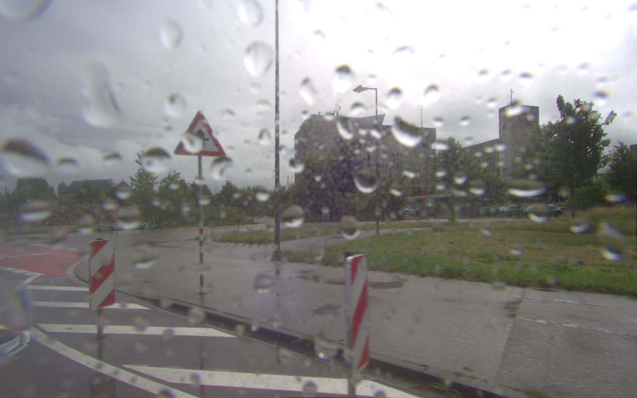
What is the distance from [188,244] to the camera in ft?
46.5

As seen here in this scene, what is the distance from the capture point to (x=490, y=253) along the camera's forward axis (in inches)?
360

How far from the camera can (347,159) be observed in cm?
2368

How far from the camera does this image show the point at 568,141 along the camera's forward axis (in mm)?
16667

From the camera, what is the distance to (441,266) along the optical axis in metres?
7.05

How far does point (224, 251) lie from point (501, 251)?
8789 mm

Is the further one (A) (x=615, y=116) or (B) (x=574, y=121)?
(B) (x=574, y=121)

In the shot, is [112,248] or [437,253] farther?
[437,253]

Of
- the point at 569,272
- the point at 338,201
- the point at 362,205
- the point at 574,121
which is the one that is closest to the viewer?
the point at 569,272

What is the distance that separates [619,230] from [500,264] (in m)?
13.1

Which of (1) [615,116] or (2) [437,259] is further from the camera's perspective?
(1) [615,116]

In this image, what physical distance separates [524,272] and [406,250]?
149 inches

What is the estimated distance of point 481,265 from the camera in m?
6.91

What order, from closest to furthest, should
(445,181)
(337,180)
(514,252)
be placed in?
(514,252), (337,180), (445,181)

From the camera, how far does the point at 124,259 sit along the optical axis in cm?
414

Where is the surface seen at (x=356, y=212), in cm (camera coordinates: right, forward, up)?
(438, 3789, -78)

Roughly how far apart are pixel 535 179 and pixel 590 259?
26196mm

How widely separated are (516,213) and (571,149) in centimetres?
3082

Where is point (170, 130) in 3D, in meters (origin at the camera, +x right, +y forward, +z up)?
(-2.47, 5.39, 1.19)

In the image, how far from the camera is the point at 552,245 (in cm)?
1174

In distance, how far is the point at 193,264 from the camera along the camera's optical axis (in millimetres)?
8438

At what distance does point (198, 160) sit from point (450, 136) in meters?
27.2

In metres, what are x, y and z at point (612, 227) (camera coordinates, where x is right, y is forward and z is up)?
(14.80, 16.42, -1.09)
